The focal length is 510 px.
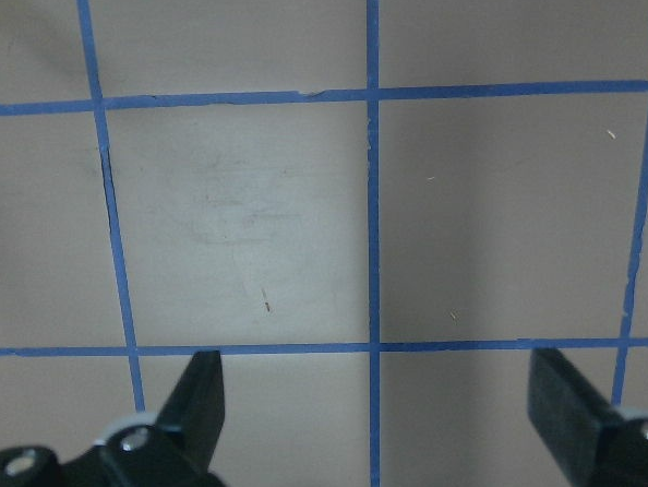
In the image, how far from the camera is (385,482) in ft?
1.77

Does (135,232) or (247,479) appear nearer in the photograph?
(135,232)

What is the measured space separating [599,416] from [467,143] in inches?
14.24

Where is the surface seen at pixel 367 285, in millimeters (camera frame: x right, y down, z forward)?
(41, 39, 480)

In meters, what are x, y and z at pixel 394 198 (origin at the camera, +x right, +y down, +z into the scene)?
(0.063, -0.041, 0.456)

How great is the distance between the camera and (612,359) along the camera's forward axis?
489 millimetres

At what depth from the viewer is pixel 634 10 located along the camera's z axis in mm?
404

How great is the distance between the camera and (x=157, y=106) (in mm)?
444

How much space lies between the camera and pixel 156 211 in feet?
1.54

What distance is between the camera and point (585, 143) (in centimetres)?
43.5

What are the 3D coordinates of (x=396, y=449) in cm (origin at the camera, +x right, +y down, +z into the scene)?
(7.5, 21.2, 52.7)

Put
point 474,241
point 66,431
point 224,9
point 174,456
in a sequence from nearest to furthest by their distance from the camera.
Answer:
1. point 174,456
2. point 224,9
3. point 474,241
4. point 66,431

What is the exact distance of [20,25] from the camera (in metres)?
0.43

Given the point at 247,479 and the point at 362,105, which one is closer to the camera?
the point at 362,105

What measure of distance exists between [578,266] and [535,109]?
15.1 cm

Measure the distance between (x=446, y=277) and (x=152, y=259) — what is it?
27.6 centimetres

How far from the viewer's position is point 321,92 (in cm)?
43.4

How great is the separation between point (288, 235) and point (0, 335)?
0.31 m

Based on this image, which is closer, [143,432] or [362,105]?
[143,432]

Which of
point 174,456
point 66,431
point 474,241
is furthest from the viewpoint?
point 66,431

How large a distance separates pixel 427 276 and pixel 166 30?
0.31 m

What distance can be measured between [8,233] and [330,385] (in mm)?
338

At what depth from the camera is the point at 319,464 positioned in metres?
0.54
